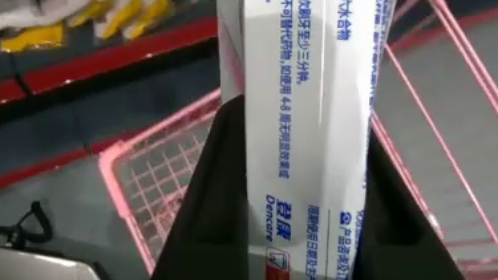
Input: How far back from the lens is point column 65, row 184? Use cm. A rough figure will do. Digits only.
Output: 118
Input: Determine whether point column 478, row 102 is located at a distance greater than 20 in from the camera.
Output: Yep.
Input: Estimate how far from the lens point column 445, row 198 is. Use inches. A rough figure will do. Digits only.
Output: 50
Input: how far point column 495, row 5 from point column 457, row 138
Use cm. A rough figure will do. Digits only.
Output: 39
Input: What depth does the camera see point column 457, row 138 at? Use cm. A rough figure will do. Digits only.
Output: 131
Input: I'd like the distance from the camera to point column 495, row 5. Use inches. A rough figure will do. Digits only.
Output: 48
